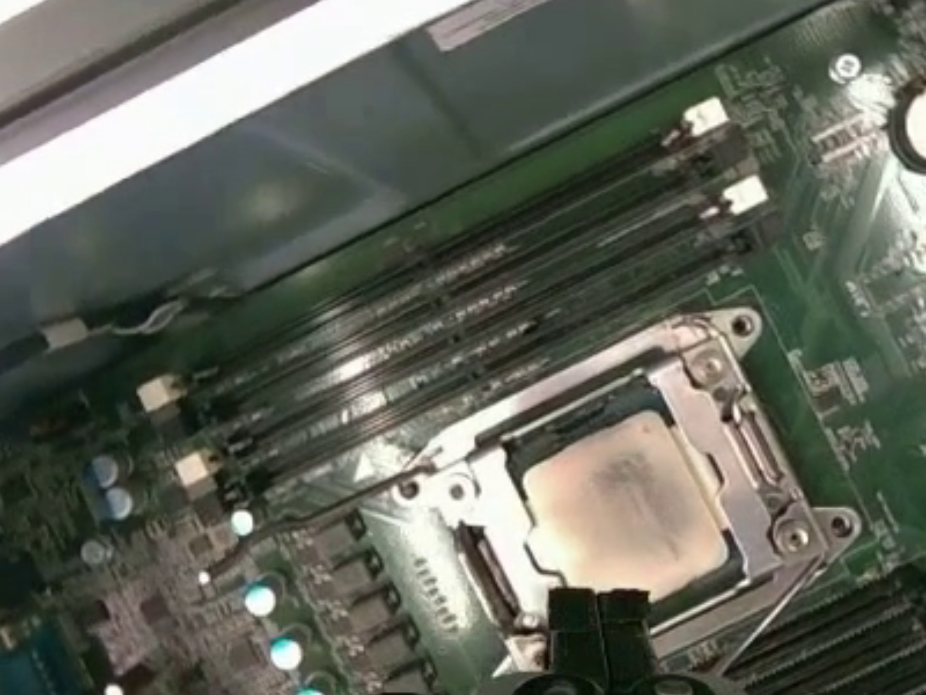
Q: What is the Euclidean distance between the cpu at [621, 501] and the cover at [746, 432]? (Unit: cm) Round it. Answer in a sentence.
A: The distance from the cpu to the cover is 3 cm.
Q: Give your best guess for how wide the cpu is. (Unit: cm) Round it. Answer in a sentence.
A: The estimated width of the cpu is 4 cm.
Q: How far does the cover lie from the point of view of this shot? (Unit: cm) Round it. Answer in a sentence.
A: From the lens, the cover is about 22 cm away.
